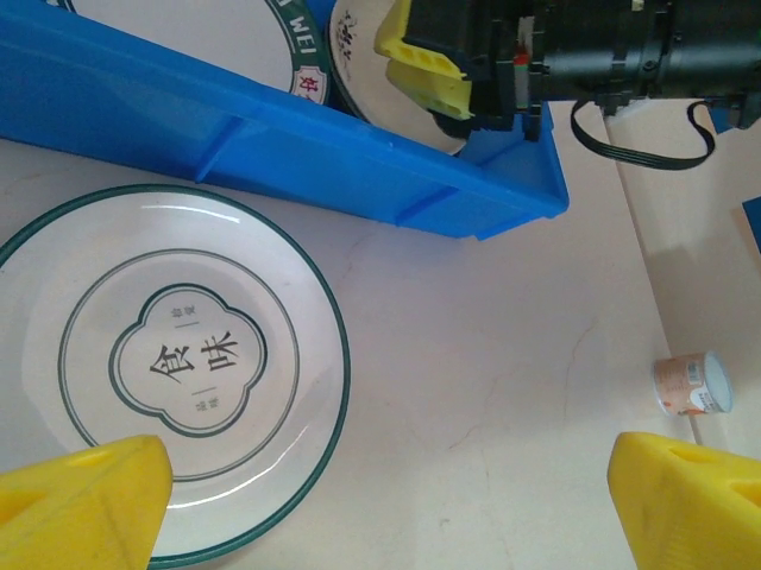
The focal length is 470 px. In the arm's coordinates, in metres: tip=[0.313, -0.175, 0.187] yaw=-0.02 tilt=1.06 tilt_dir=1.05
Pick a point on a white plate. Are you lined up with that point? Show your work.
White plate: at (164, 314)
Spot straight below the gripper: (151, 479)
Error right in the image ≈ -0.010 m (measured parallel to the ground, though from here the point appears right of the landing spot)
Error up in the image ≈ 0.076 m
Image right, in the arm's axes = (cos(yaw), sin(yaw)) = (cos(-0.02), sin(-0.02)) = (1.000, -0.020)
Image up, in the arm's axes = (-sin(yaw), cos(yaw)) = (0.020, 1.000)
Move = error right · image right + error up · image up = -0.010 · (1.000, -0.020) + 0.076 · (0.020, 1.000) = (-0.008, 0.076) m
New position = tip + move = (0.313, -0.175) + (-0.008, 0.076) = (0.305, -0.099) m
Distance to move = √((-0.008)² + 0.076²) = 0.076 m
Lined up (within 0.02 m)? 0.076 ≥ 0.02, so no
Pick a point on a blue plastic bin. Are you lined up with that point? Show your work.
Blue plastic bin: at (90, 89)
Spot straight below the gripper: (151, 479)
Error right in the image ≈ -0.068 m
Error up in the image ≈ 0.138 m
Image right, in the arm's axes = (cos(yaw), sin(yaw)) = (cos(-0.02), sin(-0.02)) = (1.000, -0.020)
Image up, in the arm's axes = (-sin(yaw), cos(yaw)) = (0.020, 1.000)
Move = error right · image right + error up · image up = -0.068 · (1.000, -0.020) + 0.138 · (0.020, 1.000) = (-0.065, 0.139) m
New position = tip + move = (0.313, -0.175) + (-0.065, 0.139) = (0.248, -0.036) m
Distance to move = √((-0.065)² + 0.139²) = 0.153 m
Lined up (within 0.02 m)? 0.153 ≥ 0.02, so no
